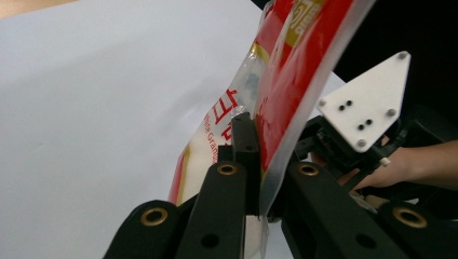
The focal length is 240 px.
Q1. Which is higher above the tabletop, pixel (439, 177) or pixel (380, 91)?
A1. Pixel (380, 91).

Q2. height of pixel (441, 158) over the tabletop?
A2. 12.1 centimetres.

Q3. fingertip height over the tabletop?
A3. 18.2 centimetres.

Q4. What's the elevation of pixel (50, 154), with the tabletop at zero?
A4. 0.0 centimetres.

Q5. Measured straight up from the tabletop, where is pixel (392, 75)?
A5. 19.5 centimetres.

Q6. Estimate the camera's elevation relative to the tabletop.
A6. 26.6 centimetres.

